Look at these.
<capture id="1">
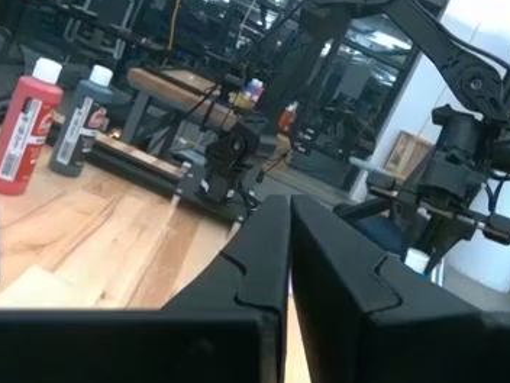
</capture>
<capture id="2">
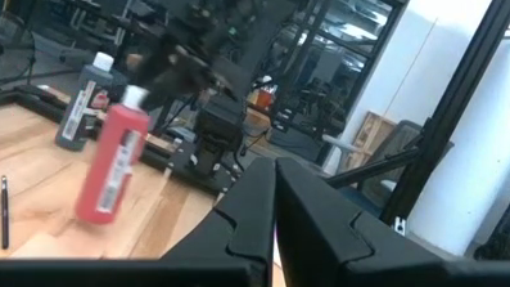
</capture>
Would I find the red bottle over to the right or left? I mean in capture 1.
left

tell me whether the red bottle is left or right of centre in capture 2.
left

